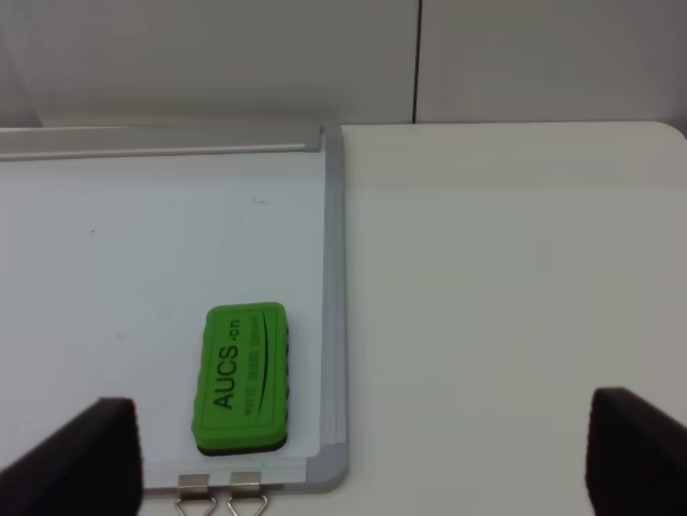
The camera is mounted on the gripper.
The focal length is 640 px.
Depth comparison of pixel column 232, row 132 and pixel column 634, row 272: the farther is pixel column 232, row 132.
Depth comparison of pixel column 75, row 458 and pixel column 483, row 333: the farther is pixel column 483, row 333.
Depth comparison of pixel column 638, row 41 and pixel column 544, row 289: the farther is pixel column 638, row 41.
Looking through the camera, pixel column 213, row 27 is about 593mm away.
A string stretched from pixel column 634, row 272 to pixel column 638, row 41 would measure 231mm.
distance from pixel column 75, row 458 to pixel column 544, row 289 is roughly 429mm
